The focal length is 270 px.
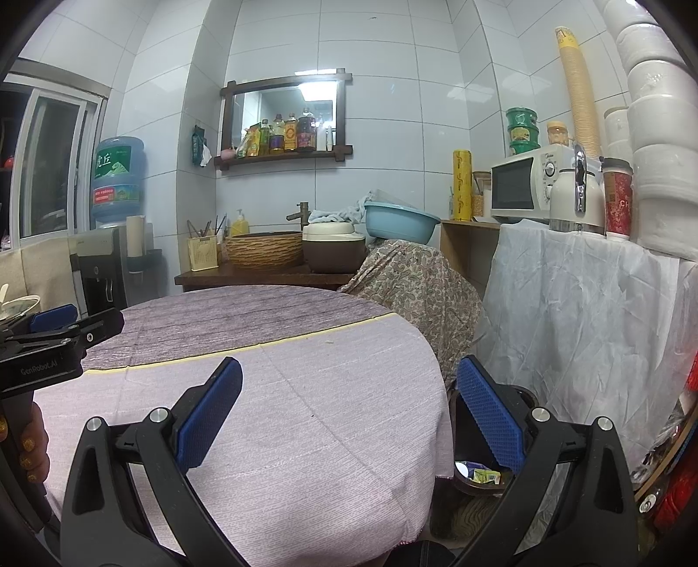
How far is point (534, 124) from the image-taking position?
0.77m

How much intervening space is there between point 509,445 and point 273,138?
1.48 meters

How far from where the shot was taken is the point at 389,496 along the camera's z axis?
0.560 ft

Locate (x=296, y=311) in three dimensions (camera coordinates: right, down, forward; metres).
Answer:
(-0.121, 0.067, 0.603)

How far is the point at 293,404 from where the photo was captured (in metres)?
0.30

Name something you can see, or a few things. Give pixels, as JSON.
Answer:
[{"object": "dark bin", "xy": [529, 399]}]

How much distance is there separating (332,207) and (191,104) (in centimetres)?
95.2

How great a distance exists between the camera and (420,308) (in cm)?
100.5

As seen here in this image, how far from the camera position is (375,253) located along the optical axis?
1.02 metres

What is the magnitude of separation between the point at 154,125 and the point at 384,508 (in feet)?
5.03

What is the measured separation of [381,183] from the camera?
4.494 feet

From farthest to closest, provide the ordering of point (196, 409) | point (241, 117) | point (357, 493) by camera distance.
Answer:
point (241, 117) > point (357, 493) > point (196, 409)

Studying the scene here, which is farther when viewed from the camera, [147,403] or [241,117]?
[241,117]

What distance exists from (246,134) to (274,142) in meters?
0.19

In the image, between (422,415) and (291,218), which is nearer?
(422,415)

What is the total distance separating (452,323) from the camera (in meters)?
1.03

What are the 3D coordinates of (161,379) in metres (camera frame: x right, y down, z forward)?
(-0.277, 0.144, 0.304)

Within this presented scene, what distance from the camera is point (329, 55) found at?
3.834ft
